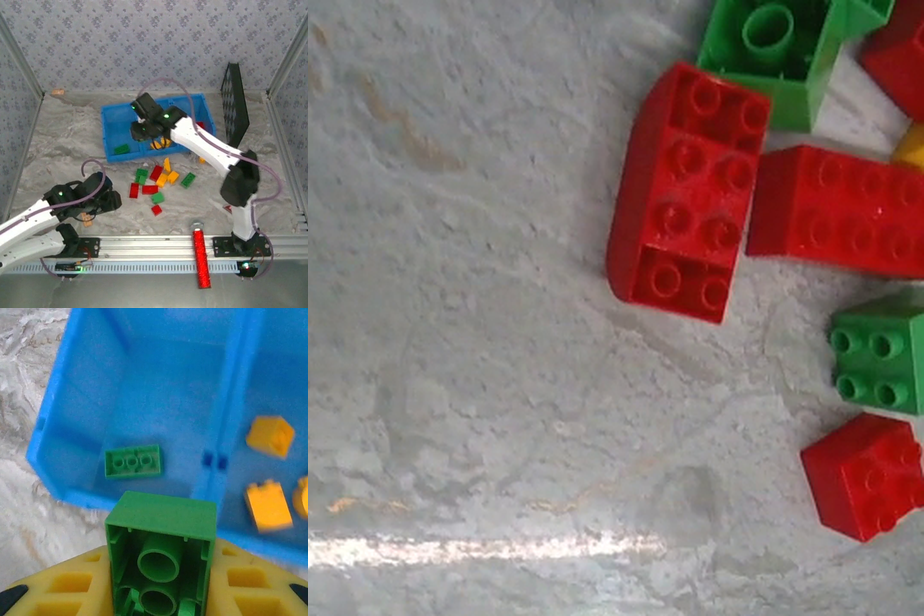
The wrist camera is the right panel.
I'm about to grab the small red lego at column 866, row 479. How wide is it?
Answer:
38 mm.
